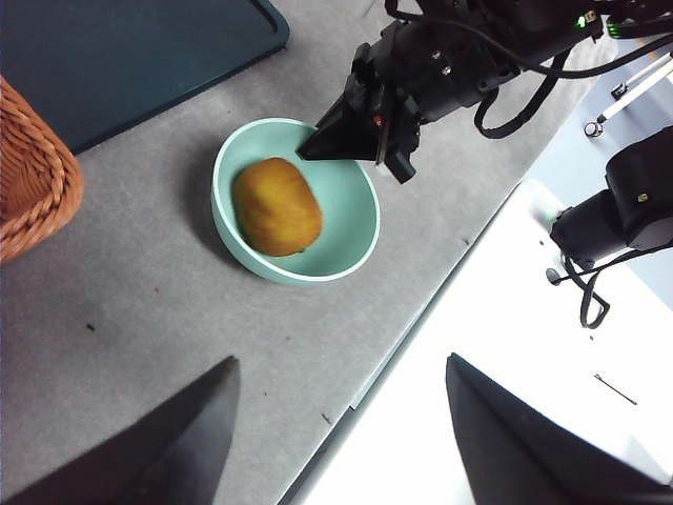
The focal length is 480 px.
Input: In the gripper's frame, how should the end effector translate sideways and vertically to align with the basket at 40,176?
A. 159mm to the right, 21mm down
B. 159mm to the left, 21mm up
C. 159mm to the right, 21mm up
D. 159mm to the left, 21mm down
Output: B
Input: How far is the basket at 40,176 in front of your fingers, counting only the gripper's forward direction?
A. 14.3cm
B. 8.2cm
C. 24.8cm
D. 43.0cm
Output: A
